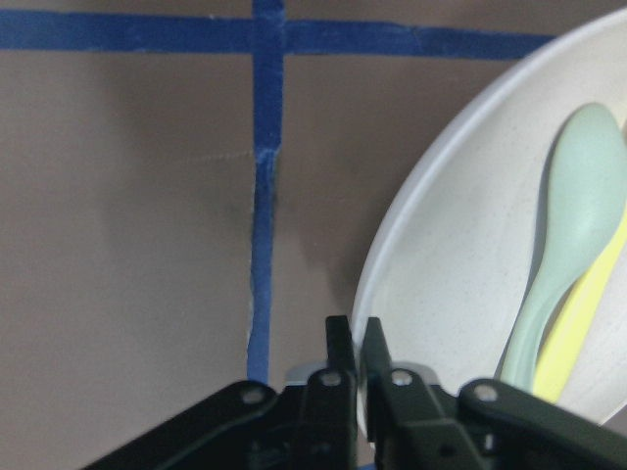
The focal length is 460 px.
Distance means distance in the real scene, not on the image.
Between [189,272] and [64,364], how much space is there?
0.059 metres

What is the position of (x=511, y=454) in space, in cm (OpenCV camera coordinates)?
(4.2, 4.9, 10.2)

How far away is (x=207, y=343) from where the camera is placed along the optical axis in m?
0.191

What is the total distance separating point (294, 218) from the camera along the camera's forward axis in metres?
0.178

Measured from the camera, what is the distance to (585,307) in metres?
0.199

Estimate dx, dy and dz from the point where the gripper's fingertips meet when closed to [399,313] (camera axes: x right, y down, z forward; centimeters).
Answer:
(1.8, -0.8, 1.3)

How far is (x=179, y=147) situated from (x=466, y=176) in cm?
9.6

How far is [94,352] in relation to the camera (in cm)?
17.5

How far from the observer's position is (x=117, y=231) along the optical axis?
15.7 centimetres

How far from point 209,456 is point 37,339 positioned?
10.8cm

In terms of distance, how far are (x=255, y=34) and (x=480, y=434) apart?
0.127 metres

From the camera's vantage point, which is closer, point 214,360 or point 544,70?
point 544,70

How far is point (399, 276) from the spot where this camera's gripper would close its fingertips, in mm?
29

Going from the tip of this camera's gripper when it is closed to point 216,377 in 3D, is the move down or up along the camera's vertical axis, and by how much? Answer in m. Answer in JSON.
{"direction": "down", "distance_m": 0.025}

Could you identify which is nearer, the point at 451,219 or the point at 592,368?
the point at 451,219

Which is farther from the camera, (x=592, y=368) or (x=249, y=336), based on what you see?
(x=592, y=368)

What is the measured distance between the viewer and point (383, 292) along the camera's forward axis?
16.5cm

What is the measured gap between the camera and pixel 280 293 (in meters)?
0.192

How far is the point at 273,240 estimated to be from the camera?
17.9cm

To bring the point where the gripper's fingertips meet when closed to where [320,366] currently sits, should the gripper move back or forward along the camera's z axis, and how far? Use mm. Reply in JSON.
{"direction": "back", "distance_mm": 38}

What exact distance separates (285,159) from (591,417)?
20.3 centimetres

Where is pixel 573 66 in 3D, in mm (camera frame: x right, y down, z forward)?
(80, -53, 145)

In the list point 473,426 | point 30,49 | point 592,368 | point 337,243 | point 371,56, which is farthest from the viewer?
point 592,368

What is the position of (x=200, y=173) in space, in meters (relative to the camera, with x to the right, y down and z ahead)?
(-0.042, -0.020, 0.157)

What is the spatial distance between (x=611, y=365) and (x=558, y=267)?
0.090 meters

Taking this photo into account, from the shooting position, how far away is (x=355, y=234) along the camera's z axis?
191 mm

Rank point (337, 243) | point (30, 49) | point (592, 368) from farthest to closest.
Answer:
point (592, 368)
point (337, 243)
point (30, 49)
